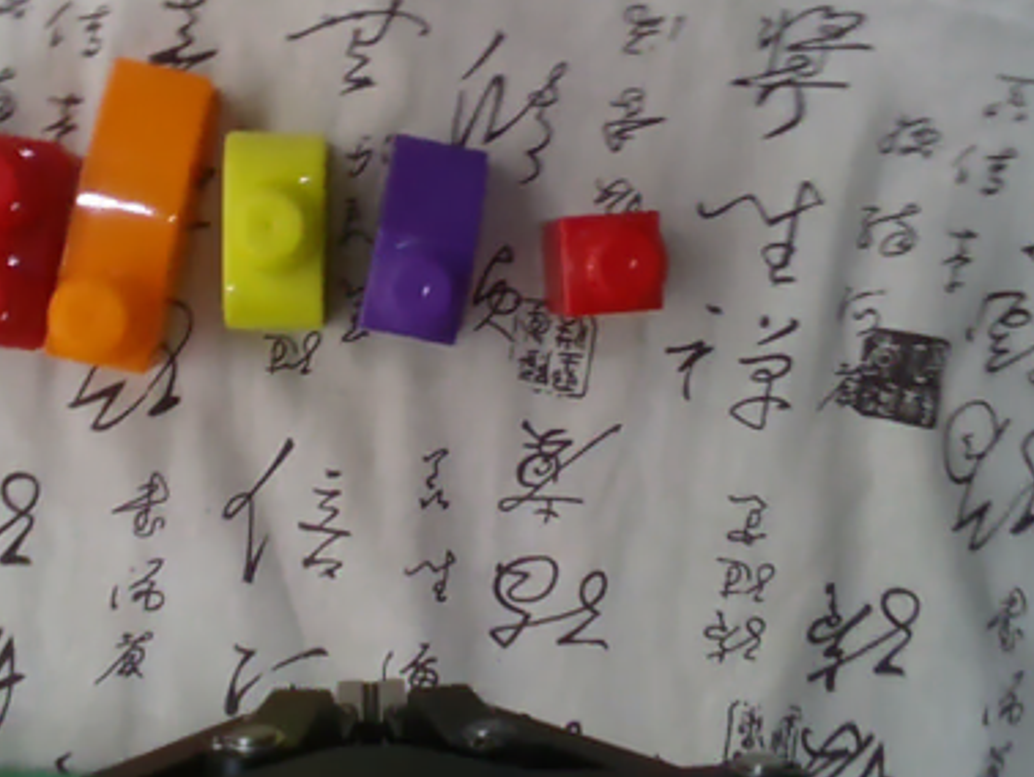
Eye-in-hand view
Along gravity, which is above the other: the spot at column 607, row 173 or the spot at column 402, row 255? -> spot at column 402, row 255
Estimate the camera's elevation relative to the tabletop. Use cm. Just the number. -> 41.0
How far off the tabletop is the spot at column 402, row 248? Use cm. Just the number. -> 4.0
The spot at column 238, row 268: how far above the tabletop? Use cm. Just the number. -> 4.0
